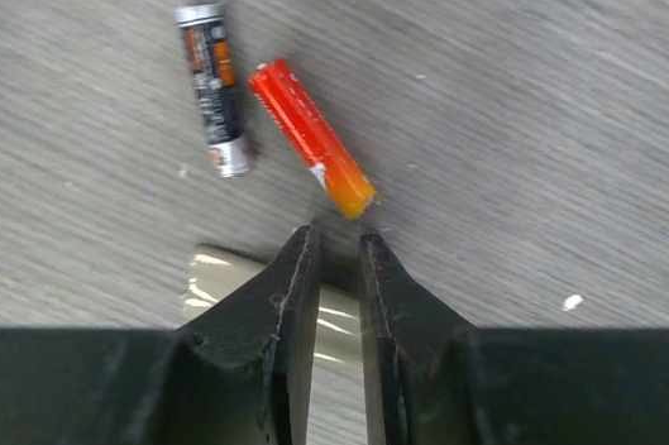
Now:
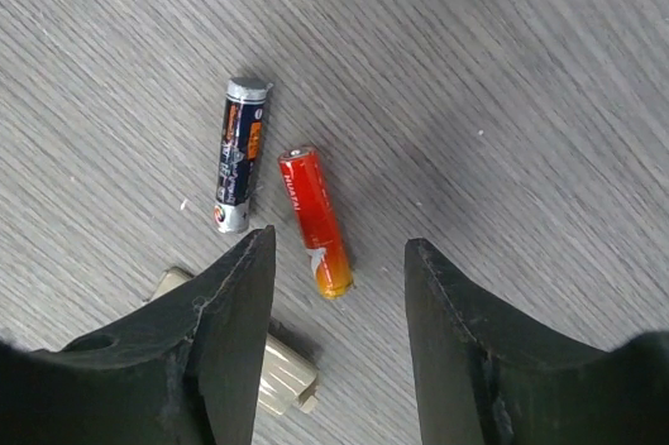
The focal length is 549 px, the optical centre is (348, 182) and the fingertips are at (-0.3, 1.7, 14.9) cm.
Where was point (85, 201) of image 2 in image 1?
[89, 204]
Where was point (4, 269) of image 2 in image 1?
[39, 308]
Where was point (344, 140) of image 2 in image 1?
[316, 36]
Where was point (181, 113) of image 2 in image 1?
[146, 71]
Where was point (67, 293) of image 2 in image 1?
[107, 313]
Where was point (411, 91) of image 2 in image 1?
out of view
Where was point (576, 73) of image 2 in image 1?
out of view
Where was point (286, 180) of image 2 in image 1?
[261, 101]
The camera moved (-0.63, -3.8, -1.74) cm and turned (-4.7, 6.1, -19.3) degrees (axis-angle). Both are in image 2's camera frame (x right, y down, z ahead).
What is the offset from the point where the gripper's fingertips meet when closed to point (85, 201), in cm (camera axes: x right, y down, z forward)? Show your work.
Match in image 1: (89, 204)
Lens distortion: small
Corrected for the turn = (89, 204) rotated by (4.7, -6.1, 19.3) degrees = (28, 57)
Shift in y = 57 - 201 = -144 px
Pixels from centre = 57 - 182 = -125 px
Depth = (focal length × move down - pixels from centre × move ahead) / shift = (549 × (-3.8) - (-125) × (-1.74)) / (-144) = (-2086.2 - 217.5) / (-144) = -2303.7 / (-144) = 16.0 cm
Right of the camera = (x - centre x) × depth / focal length = (85 - 348) × 16.0 / 549 = -7.7 cm
Down from the camera = (y - centre y) × depth / focal length = (201 - 182) × 16.0 / 549 = 0.6 cm
From the fingertips = (right, down, depth) - fingertips = (-7.7, 0.6, 16.0) - (-0.3, 1.7, 14.9) = (-7.4, -1.1, 1.1) cm
Between the fingers? no
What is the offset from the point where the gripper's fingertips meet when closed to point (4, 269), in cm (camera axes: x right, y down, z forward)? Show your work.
Match in image 1: (39, 308)
Lens distortion: small
Corrected for the turn = (39, 308) rotated by (4.7, -6.1, 19.3) degrees = (-58, 144)
Shift in y = 144 - 269 = -125 px
Pixels from centre = 144 - 182 = -38 px
Depth = (focal length × move down - pixels from centre × move ahead) / shift = (549 × (-3.8) - (-38) × (-1.74)) / (-125) = (-2086.2 - 66.12) / (-125) = -2152.32 / (-125) = 17.2 cm
Right of the camera ≈ -10.9 cm
Down from the camera ≈ 2.8 cm
From the fingertips = (right, down, depth) - fingertips = (-10.9, 2.8, 17.2) - (-0.3, 1.7, 14.9) = (-10.6, 1.1, 2.3) cm
Between the fingers? no
